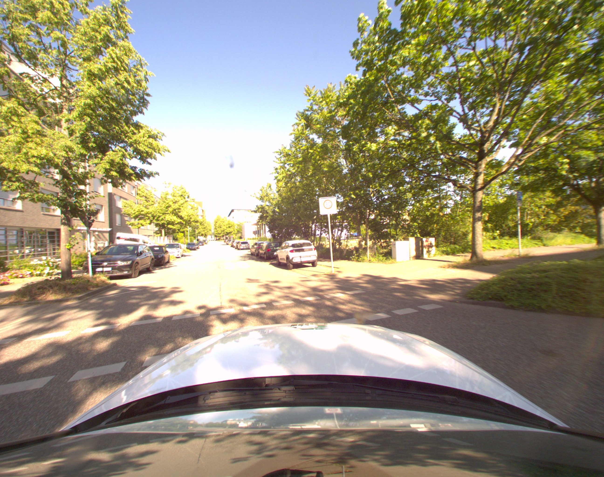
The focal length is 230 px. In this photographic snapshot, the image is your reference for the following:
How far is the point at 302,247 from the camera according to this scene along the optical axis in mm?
11648

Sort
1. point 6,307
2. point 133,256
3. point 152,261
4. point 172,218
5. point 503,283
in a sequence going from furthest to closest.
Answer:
1. point 172,218
2. point 152,261
3. point 133,256
4. point 6,307
5. point 503,283

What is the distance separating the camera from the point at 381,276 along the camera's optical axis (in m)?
8.13

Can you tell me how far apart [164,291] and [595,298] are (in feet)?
34.6

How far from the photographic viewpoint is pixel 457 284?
21.0 ft

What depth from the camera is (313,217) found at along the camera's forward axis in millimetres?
20106

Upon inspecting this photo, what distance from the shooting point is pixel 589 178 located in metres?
13.5

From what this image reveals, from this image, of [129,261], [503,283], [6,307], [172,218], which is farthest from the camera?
[172,218]

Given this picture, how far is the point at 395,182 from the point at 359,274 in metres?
6.42

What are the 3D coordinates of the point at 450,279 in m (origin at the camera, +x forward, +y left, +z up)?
(7.05, -4.50, -1.30)

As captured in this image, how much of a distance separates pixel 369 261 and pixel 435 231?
438 cm

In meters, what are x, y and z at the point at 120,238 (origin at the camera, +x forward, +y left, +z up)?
(30.18, 24.77, -0.16)

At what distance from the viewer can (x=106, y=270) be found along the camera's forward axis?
32.2 feet

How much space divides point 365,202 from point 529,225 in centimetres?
1707

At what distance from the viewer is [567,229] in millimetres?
18582

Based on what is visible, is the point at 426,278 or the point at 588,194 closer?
the point at 426,278

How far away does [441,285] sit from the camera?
6.43 m

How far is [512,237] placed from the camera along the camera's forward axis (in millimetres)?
15614

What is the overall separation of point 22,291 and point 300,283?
913cm

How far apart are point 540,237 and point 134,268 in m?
25.3

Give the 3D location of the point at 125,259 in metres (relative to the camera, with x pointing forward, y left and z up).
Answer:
(10.36, 8.30, -0.99)

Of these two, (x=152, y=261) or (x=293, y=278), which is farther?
(x=152, y=261)

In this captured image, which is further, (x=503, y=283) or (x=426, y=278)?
(x=426, y=278)
